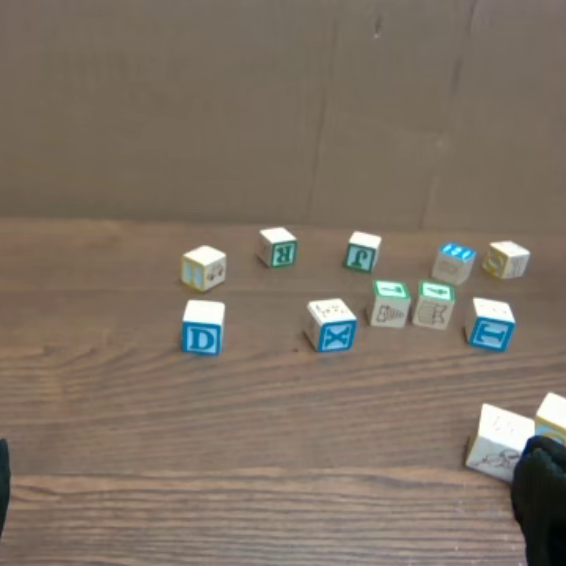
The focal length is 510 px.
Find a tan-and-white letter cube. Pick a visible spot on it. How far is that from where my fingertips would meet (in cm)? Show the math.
Where the fingertips would meet: pixel (237, 465), depth ≈ 9.5 cm
Tan-and-white letter cube: pixel (497, 445), depth ≈ 29.9 cm
Forward = object depth - fingertip depth = 29.9 - 9.5 = 20.4 cm
Right of the fingertips ≈ 15.1 cm
Down from the fingertips ≈ 6.1 cm
Straight-line distance = √(forward² + right² + down²) = √(20.4² + 15.1² + 6.1²) = 26.1 cm
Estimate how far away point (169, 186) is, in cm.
61.2
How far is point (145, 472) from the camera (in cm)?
29.6
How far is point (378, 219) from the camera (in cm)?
64.6
